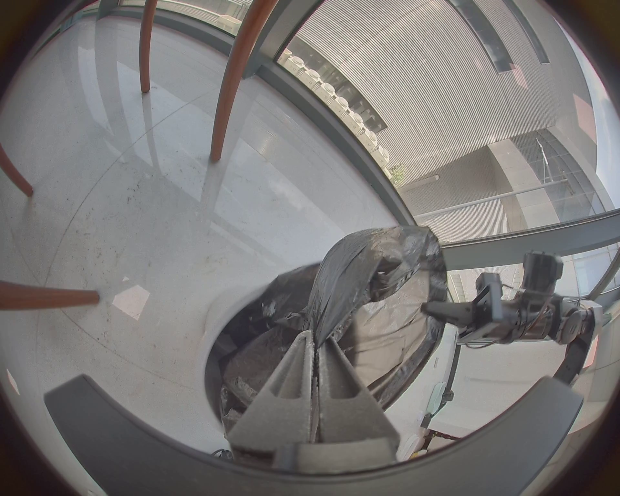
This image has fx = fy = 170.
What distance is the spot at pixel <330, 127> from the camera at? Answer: 58cm.
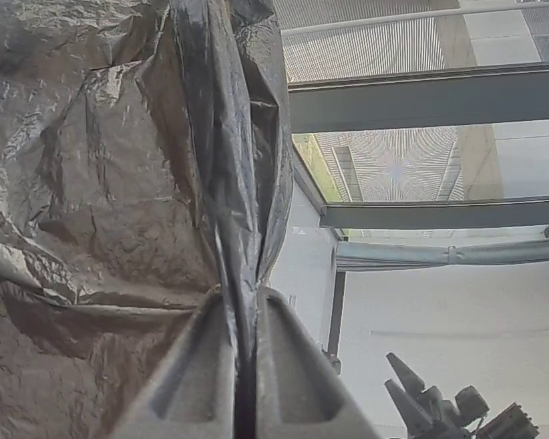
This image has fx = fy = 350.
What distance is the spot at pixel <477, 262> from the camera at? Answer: 296cm.
